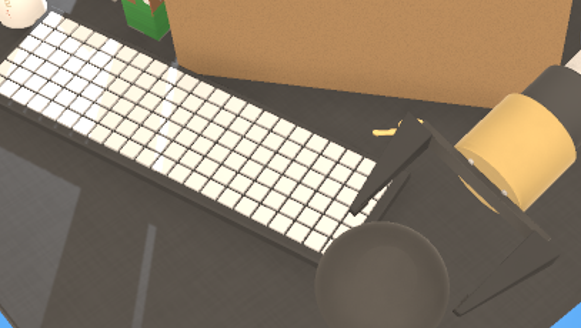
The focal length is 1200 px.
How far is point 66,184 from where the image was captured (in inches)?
46.18

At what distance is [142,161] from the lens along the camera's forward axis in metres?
1.162

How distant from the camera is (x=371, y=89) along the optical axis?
47.55 inches

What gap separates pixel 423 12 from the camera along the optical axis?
1102mm

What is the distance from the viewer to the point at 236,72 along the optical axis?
122.9 centimetres

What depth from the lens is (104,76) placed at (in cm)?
122.7

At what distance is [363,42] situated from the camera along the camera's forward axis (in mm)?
1152

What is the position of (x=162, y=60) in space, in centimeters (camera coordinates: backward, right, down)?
(-123.9, -13.0, -10.5)

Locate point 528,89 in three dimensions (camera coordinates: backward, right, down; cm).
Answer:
(-91.0, 18.2, -5.7)

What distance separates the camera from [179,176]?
3.772 feet

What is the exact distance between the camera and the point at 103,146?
1180mm
